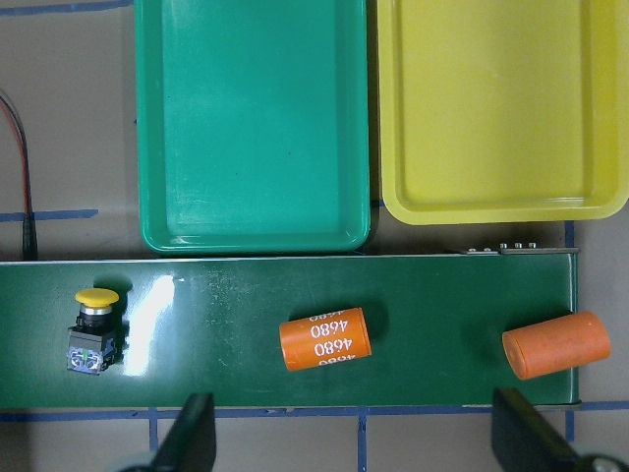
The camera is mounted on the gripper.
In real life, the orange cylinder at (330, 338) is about 8.3 centimeters long.
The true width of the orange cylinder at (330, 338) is 4.6 centimeters.
